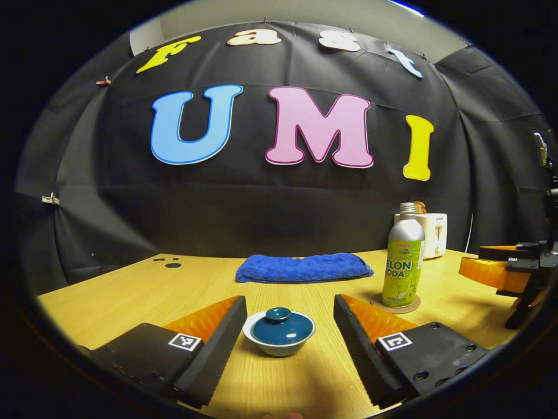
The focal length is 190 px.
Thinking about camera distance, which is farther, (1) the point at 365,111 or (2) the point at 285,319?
(1) the point at 365,111

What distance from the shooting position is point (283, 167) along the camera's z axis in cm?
52.9

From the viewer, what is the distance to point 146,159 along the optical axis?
503 mm

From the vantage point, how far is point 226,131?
0.512m

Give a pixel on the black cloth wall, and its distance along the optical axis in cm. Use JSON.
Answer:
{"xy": [244, 198], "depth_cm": 54.4}

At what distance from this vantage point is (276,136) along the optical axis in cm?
51.6

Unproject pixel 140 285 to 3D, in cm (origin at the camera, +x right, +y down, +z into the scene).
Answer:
(-32.1, 19.0, 30.3)

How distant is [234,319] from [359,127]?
62.8cm

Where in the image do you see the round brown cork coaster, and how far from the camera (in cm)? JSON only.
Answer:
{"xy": [411, 308], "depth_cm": 18.8}

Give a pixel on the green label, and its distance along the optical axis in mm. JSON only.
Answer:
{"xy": [403, 262], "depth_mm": 202}

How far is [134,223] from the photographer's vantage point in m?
0.542

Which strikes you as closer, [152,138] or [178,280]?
[178,280]

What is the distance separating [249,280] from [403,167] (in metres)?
0.622

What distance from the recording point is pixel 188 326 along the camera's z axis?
8.2cm

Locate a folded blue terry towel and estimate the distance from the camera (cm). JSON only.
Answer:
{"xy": [303, 267], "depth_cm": 40.5}

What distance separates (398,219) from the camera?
1.795 feet

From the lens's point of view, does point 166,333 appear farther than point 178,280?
No

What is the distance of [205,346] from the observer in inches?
2.50

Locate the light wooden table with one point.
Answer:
(110, 297)

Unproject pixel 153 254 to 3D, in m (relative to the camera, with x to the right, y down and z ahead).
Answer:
(-0.488, 0.190, 0.582)

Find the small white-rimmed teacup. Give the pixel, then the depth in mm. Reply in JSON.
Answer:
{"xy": [279, 336], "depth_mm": 129}

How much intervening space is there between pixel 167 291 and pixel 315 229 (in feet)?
1.479

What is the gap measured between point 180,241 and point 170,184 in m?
0.222
